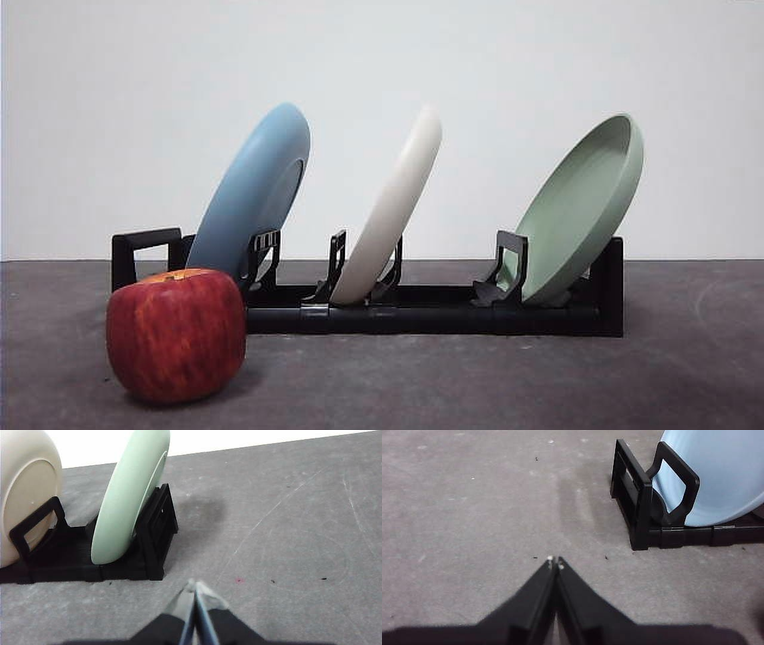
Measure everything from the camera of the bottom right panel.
Question: Where is the blue plate at column 717, row 459 relative to my fingertips, in my own frame?
Answer: 184 millimeters right; 0 millimeters up; 228 millimeters forward

